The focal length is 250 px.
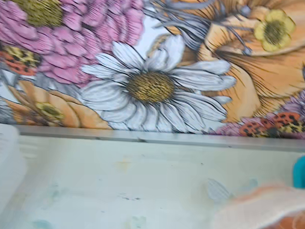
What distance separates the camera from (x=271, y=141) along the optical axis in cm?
51.8

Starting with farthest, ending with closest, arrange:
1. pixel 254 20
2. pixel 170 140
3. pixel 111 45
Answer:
pixel 170 140 → pixel 111 45 → pixel 254 20

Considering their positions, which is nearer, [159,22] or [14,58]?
[159,22]

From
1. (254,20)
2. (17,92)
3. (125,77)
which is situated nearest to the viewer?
(254,20)

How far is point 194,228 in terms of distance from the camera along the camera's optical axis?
1.462ft

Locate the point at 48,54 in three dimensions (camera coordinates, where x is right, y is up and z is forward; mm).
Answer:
(-184, 103, 523)

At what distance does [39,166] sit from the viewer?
24.62 inches

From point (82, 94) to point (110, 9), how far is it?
0.23 metres

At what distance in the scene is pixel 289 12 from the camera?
0.32m

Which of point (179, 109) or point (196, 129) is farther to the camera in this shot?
point (196, 129)

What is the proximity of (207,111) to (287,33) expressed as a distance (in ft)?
0.74

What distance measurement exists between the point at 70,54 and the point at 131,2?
17.5cm

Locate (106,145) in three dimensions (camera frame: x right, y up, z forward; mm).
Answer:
(-100, -70, 615)

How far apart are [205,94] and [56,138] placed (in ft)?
1.27

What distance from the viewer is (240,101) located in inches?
18.60

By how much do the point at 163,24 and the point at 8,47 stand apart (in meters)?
0.31

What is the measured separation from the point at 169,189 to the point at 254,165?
0.18 meters

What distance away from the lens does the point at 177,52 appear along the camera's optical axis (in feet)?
1.41

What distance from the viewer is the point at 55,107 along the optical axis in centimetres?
65.4

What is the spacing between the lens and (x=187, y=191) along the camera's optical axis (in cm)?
49.2

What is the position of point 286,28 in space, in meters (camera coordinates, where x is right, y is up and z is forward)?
(0.199, 0.119, 0.339)

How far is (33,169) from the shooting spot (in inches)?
24.61

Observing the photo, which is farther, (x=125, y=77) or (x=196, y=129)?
(x=196, y=129)
